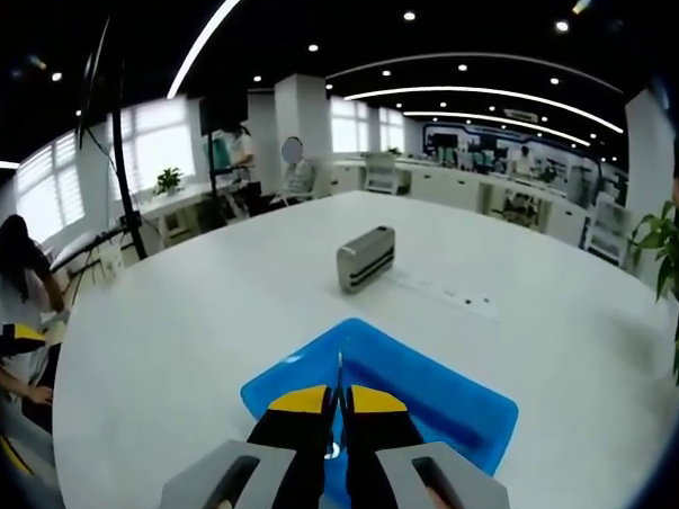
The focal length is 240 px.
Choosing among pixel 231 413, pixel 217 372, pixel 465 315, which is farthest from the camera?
pixel 465 315

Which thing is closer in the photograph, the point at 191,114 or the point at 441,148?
the point at 191,114

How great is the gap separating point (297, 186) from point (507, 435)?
2.273 metres

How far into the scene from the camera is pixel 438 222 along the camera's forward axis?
63.3 centimetres

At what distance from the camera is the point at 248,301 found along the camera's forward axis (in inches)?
12.73

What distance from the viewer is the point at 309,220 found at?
2.210ft

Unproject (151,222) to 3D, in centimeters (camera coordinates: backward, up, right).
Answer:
(-152.2, 30.2, -156.5)

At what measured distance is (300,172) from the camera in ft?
6.938

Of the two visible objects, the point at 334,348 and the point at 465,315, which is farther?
the point at 465,315

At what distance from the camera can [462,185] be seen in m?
2.142

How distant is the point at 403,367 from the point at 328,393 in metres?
0.106

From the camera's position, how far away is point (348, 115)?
5.097 meters

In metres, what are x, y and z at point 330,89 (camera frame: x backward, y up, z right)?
(-4.400, 3.713, -0.186)

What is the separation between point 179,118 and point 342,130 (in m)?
3.633

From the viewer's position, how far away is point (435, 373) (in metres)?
0.154

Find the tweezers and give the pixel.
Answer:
(339, 377)

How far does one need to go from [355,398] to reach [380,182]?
2980 mm

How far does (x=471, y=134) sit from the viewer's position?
186.06 inches
